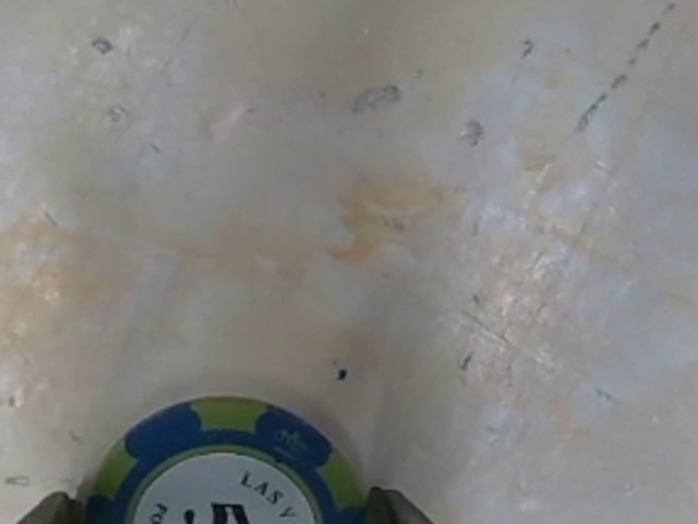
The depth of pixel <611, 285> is 0.14 meters.
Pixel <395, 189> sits 0.14 meters from the camera.
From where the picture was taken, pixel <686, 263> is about 0.14 meters away.
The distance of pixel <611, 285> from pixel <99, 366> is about 0.07 meters.
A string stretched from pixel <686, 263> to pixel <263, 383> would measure 0.06 meters.
